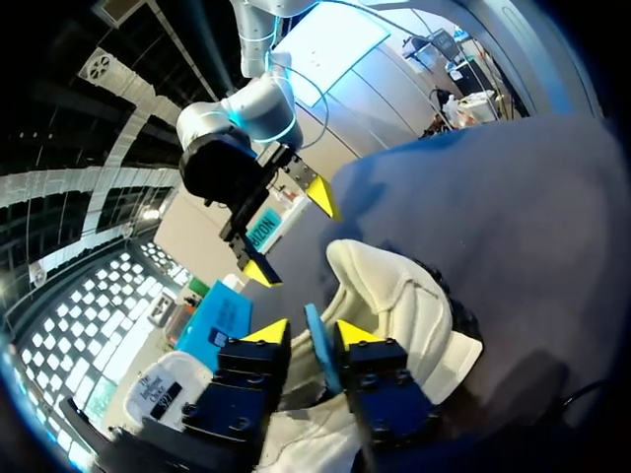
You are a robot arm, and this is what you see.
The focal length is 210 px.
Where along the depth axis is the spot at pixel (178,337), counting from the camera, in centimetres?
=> 257 centimeters
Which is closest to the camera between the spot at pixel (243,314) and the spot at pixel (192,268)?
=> the spot at pixel (243,314)
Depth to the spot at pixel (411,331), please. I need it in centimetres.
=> 9 centimeters
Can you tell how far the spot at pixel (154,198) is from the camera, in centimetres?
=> 586 centimeters
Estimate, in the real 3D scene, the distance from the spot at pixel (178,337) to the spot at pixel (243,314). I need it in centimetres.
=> 312 centimeters
